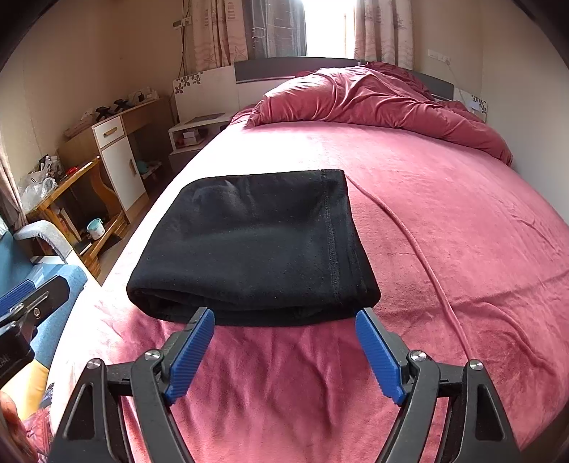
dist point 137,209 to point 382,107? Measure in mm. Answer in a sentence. The vector from point 137,209 to point 382,107 has a length of 1617 mm.
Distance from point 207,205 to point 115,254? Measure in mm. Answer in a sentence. The 3D distance between point 115,254 and point 207,205 comes to 1112 mm.
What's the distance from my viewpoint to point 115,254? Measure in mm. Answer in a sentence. The distance from the camera to point 115,254 comes out to 1011 mm.
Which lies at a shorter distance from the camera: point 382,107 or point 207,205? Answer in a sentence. Looking at point 382,107 and point 207,205, what sits nearer the lens is point 207,205.
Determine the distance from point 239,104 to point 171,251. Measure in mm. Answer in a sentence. The distance separating point 239,104 and point 171,251 is roughly 1666 mm.
